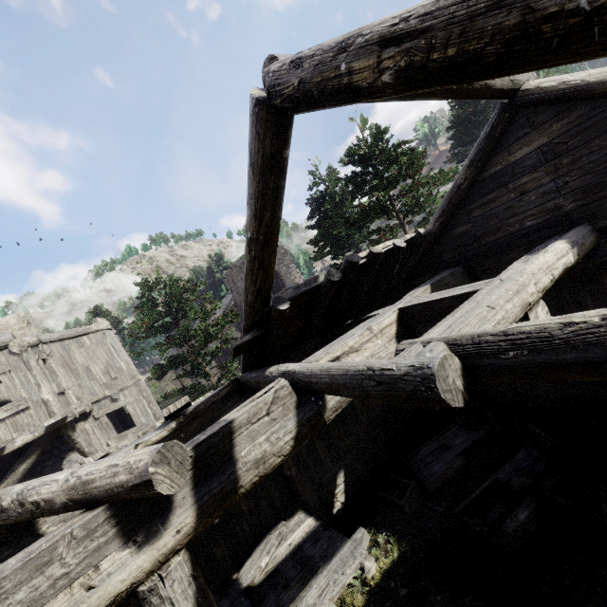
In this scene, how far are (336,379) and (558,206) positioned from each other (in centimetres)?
504

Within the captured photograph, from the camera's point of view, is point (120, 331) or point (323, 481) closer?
point (323, 481)

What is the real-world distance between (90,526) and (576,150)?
26.2 feet

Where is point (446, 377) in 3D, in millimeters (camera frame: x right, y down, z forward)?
(1114, 581, 2369)

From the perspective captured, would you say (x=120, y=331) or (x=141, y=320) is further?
(x=120, y=331)

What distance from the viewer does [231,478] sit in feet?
11.2

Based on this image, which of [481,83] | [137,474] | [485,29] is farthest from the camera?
[481,83]

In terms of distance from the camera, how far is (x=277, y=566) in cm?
523

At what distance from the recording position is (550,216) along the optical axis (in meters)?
5.31

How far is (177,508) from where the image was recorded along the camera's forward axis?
3.15m

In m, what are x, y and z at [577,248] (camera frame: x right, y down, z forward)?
(3.87, -0.77, 4.29)

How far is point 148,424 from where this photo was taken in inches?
490

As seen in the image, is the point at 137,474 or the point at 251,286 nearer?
the point at 137,474

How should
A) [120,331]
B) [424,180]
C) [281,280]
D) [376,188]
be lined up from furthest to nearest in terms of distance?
[120,331], [281,280], [424,180], [376,188]

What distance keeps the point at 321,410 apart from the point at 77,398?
1175cm

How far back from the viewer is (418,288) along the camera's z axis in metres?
6.02

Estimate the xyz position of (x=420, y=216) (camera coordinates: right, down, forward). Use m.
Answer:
(18.68, -13.84, 48.41)

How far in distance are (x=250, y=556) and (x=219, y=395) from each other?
2.91 meters

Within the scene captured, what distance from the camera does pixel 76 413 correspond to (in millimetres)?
9578

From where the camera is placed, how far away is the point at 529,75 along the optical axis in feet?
16.7

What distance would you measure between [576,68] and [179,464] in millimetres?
38874

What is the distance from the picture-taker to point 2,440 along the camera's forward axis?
8789mm

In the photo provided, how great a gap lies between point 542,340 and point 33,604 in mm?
4495
